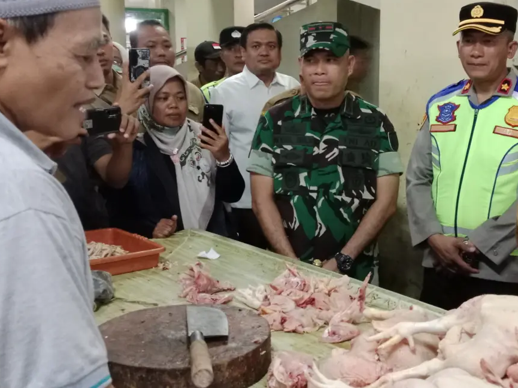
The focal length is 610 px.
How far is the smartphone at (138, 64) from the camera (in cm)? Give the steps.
Edges: (132, 47), (132, 81)
Physical size across the view ~ 11.6 cm
Size in the image = 81 - 47 = 34 px
Depth = focal length * physical size / size in the image = 610 * 11.6 / 34 = 208.1 cm
